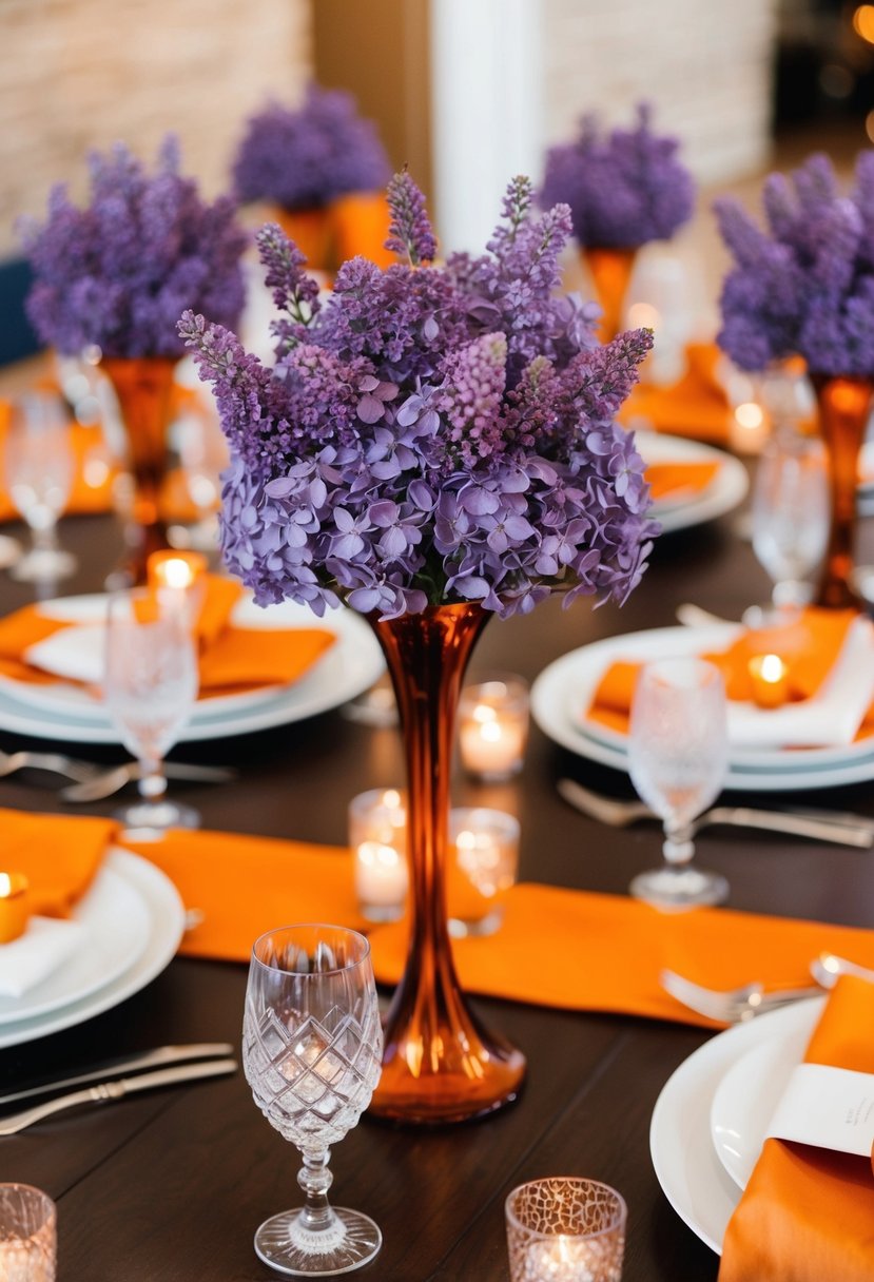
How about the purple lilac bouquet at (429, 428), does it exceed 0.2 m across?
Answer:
Yes.
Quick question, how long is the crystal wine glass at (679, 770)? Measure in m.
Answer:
close to 0.19 m
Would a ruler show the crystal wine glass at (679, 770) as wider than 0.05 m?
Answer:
Yes.
